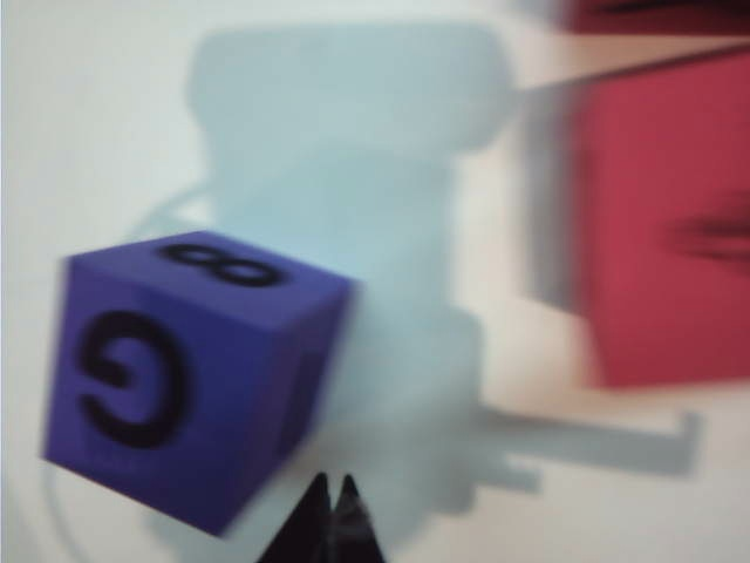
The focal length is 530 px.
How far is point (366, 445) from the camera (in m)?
0.163
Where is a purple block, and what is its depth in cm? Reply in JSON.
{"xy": [196, 343], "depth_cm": 11.1}
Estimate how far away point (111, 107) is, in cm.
16.0
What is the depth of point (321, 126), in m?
0.145
